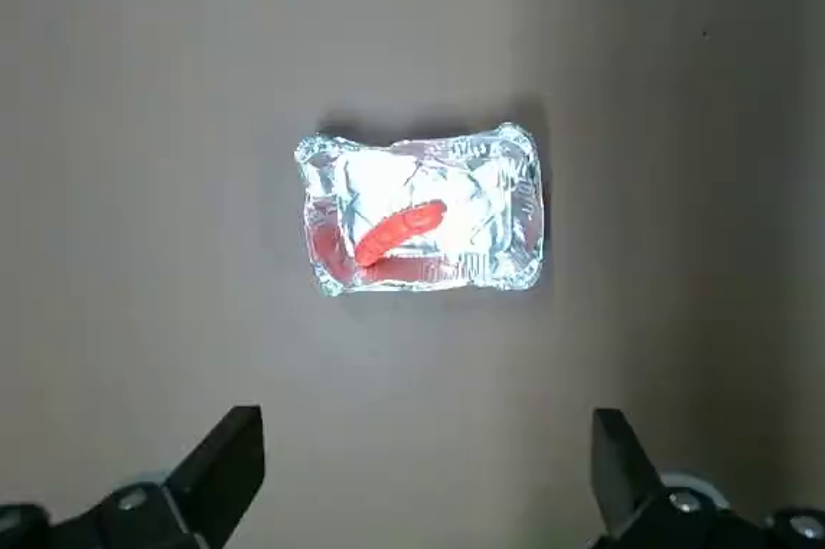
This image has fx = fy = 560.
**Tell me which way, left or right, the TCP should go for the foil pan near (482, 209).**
right

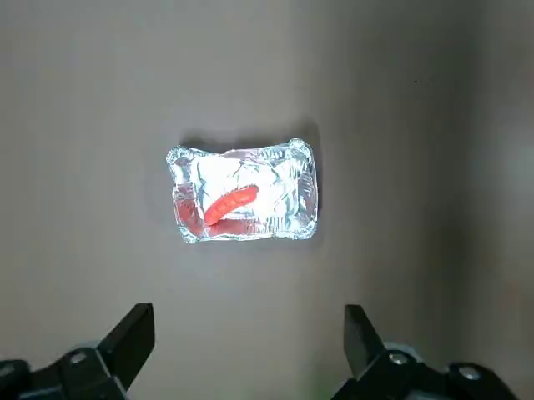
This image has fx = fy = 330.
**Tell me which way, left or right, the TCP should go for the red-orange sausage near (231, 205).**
left

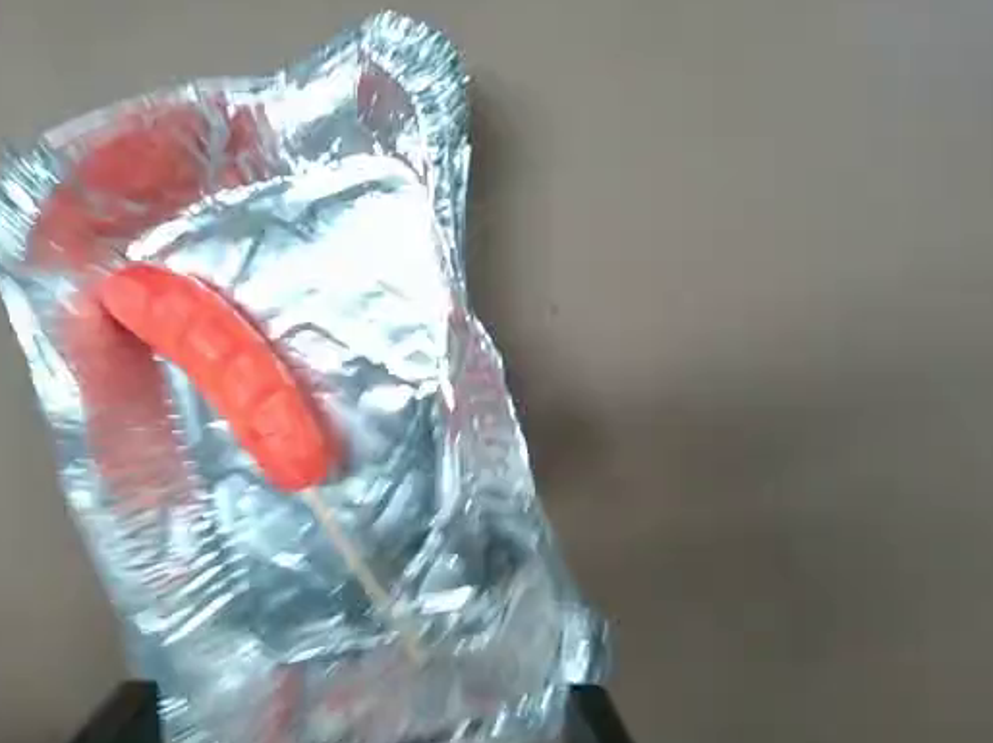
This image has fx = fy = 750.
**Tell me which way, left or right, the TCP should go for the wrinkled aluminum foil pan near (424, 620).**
right

